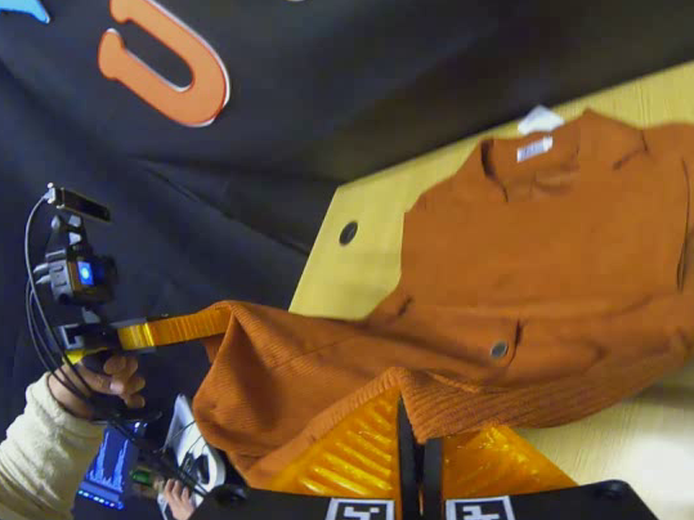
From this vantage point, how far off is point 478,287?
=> 438 mm.
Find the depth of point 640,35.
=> 277 mm.
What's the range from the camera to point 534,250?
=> 392 mm.
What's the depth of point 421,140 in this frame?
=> 624 mm.
